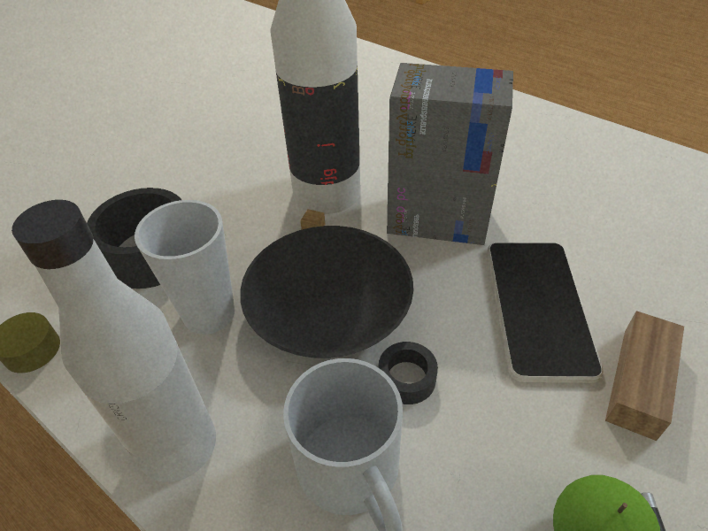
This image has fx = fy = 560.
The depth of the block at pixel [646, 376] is 423mm.
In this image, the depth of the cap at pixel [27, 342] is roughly 466mm.
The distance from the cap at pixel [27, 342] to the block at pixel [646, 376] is 497mm.
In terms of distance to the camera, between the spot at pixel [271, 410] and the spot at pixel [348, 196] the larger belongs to the spot at pixel [348, 196].
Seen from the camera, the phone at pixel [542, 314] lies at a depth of 491mm.
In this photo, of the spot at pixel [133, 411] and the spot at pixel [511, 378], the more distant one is the spot at pixel [511, 378].
